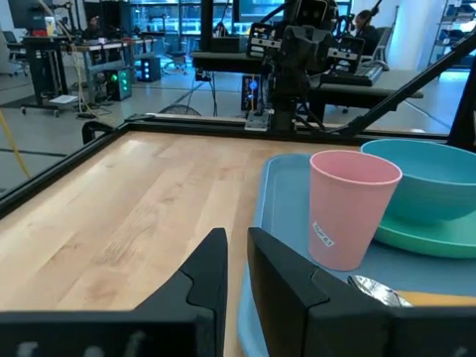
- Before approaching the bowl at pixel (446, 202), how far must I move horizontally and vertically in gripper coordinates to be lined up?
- 0.251 m right, 0.083 m down
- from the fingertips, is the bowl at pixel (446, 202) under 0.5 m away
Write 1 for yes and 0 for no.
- 1
